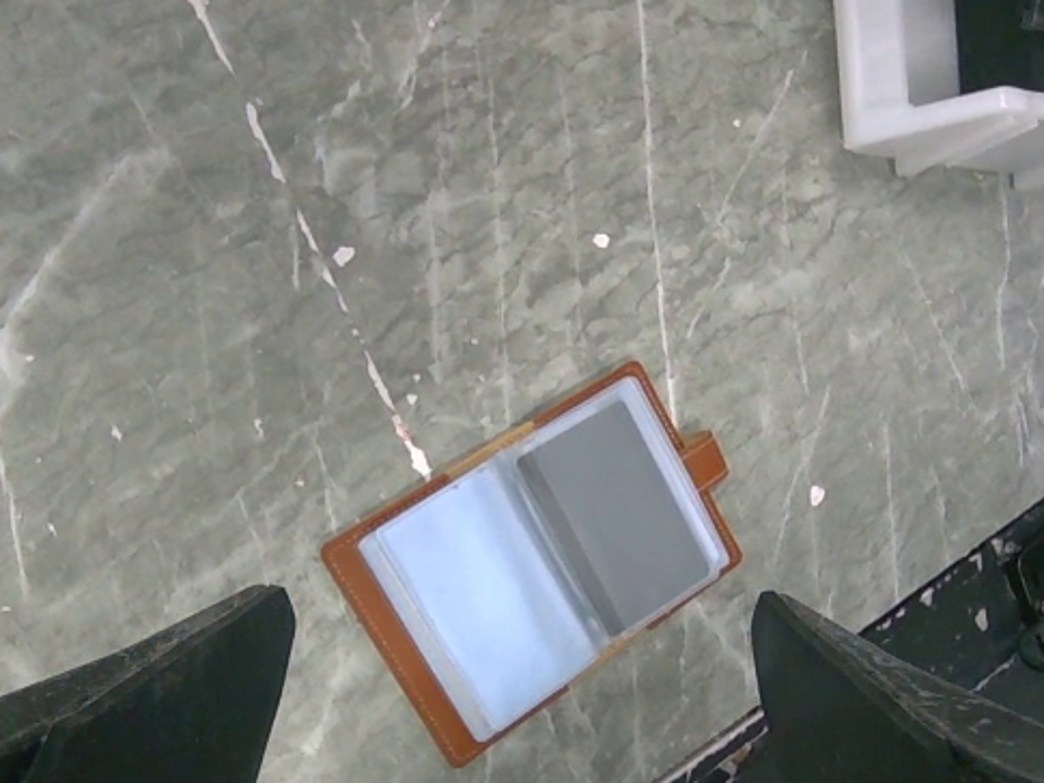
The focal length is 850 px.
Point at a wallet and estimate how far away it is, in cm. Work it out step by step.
Position in the image: (504, 577)
Edge pixels: (386, 658), (720, 450)
Size in the image = √((720 − 386)² + (658 − 450)²) = 393 px
True size ≈ 16.9 cm
Distance from the camera = focal length × true size ÷ size in the image = 850 × 16.9 ÷ 393 = 36.6 cm
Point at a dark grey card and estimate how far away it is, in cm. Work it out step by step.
Position in the image: (629, 549)
Edge pixels: (566, 432), (663, 607)
Size in the image = √((663 − 566)² + (607 − 432)²) = 200 px
True size ≈ 8.5 cm
Distance from the camera = focal length × true size ÷ size in the image = 850 × 8.5 ÷ 200 = 36.1 cm
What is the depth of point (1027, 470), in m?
0.470
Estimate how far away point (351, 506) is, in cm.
32.2
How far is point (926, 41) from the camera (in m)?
0.409
